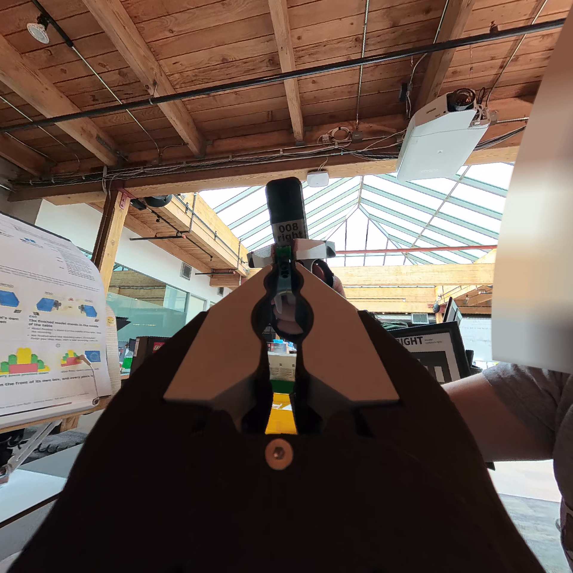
Give the depth of the surface at <498, 453> relative to the camera. In meters, please.
Answer: Approximately 0.319 meters.
what depth is the surface at <549, 543> at
In meters, please.
Answer: It's about 1.315 meters away.
I need the actual distance from the surface at <498, 453> to the surface at <549, 543>, not the on-screen one. In meters, please.
Answer: ~1.933 meters
